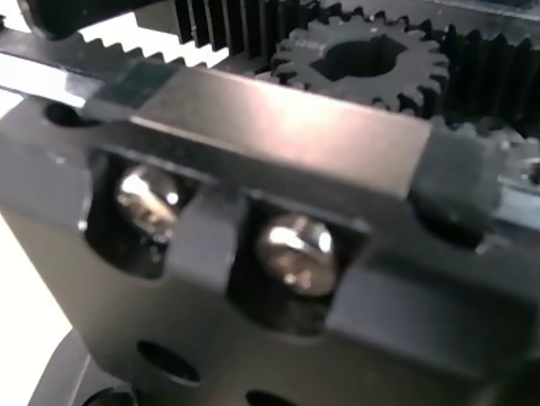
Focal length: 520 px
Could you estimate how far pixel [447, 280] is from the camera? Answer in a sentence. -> Looking through the camera, pixel [447, 280] is about 3.2 cm away.
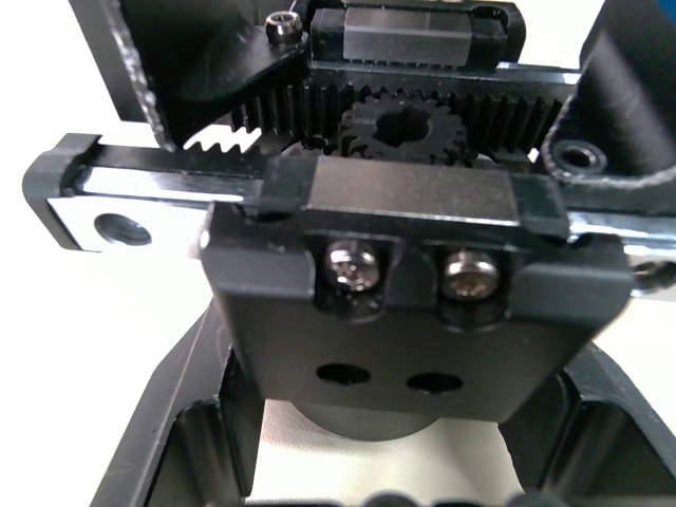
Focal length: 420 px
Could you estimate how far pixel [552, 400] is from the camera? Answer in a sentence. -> Looking through the camera, pixel [552, 400] is about 6.2 cm away.
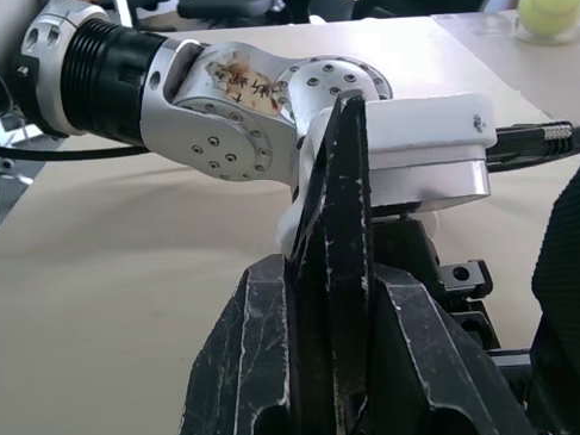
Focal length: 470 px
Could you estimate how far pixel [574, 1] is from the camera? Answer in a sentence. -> Looking through the camera, pixel [574, 1] is about 48.6 cm away.
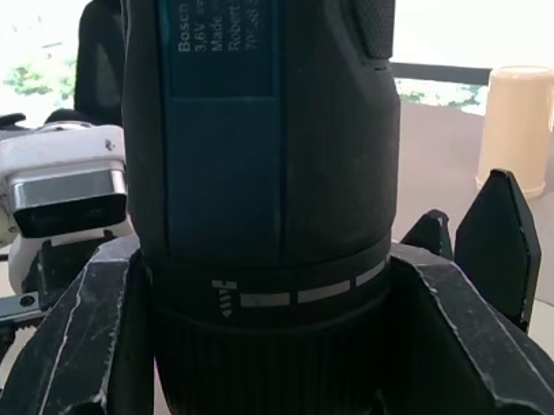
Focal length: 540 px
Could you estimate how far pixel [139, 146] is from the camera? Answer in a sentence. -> Looking through the camera, pixel [139, 146] is about 6.7 cm away.
